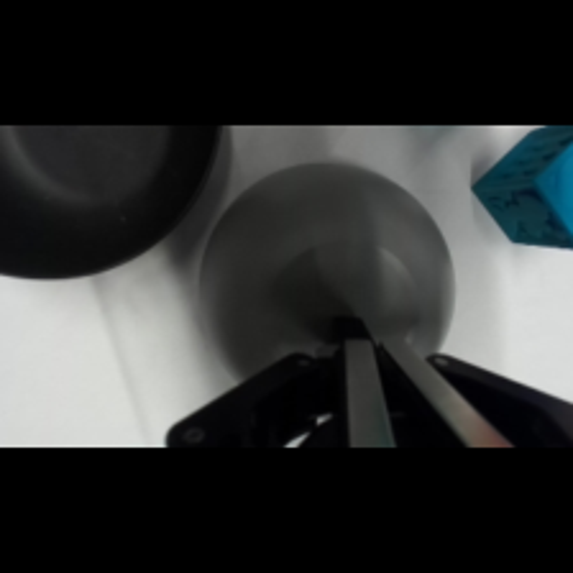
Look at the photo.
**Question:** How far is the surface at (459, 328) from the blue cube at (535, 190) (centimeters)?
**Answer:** 10.8 centimeters.

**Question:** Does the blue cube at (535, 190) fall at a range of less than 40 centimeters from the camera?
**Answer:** Yes.

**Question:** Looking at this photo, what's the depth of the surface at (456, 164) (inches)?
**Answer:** 8.4 inches.

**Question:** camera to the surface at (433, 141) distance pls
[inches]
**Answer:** 8.3 inches.

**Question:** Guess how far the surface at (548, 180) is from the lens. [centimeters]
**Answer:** 17.3 centimeters.

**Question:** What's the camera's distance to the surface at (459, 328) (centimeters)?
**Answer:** 24.0 centimeters.

